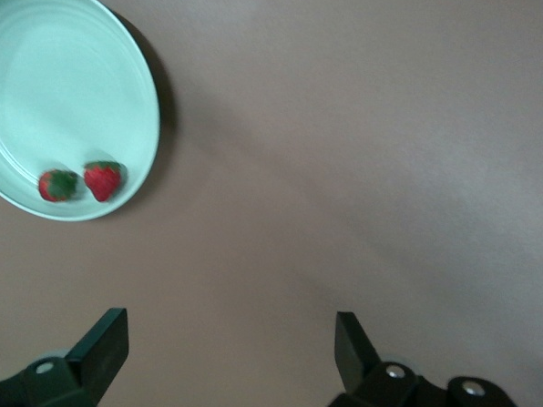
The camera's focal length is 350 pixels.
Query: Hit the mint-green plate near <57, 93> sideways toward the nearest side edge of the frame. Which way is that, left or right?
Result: left
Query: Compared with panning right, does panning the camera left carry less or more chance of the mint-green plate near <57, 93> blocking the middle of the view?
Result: more
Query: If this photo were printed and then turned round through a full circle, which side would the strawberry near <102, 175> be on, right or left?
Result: left
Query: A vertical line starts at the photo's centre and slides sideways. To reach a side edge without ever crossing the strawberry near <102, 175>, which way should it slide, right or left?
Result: right
